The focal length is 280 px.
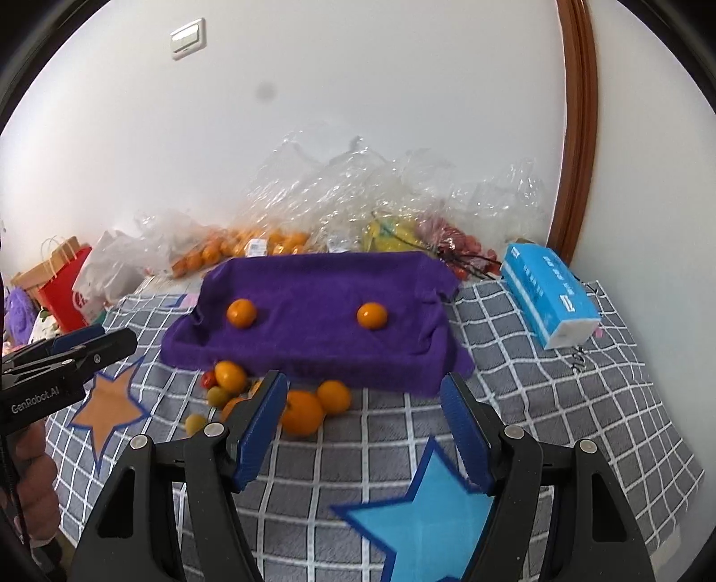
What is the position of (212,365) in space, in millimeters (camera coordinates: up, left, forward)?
(-72, 181, 292)

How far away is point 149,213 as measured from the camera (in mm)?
365

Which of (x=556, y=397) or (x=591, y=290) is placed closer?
(x=556, y=397)

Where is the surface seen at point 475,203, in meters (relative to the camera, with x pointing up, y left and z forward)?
(0.185, -0.205, 0.453)

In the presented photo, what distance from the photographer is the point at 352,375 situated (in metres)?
0.275

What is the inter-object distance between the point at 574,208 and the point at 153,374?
2.689 feet

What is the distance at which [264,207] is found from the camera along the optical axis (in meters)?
0.469

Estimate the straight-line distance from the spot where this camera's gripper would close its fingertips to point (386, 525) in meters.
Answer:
0.143

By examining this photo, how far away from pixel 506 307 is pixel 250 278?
1.297ft

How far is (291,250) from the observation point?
1.557ft

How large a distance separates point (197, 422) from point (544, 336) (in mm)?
403

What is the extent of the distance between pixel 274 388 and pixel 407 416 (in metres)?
0.185

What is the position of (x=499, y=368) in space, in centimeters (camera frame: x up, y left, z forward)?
(-7.1, -15.2, 27.7)

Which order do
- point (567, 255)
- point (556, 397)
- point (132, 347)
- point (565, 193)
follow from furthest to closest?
point (567, 255) → point (565, 193) → point (556, 397) → point (132, 347)

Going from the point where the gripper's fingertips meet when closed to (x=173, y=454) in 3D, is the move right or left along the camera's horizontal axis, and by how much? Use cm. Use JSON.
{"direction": "left", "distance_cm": 5.9}

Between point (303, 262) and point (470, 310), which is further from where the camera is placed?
point (303, 262)

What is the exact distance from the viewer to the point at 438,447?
0.720ft

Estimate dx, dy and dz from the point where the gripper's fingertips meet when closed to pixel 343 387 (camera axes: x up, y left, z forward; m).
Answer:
(-0.042, 0.020, 0.130)

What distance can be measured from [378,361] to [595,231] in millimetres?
533

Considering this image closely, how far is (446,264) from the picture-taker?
401 mm

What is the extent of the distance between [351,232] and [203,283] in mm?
254

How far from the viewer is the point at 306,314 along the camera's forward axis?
371mm

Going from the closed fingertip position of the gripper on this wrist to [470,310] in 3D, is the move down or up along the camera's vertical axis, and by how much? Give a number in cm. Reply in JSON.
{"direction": "up", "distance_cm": 3.0}

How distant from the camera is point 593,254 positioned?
1.395ft

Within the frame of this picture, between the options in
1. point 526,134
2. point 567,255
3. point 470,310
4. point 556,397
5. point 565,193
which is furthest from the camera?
point 567,255

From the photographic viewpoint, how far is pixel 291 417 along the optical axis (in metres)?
0.225

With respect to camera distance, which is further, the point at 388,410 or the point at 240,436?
the point at 388,410
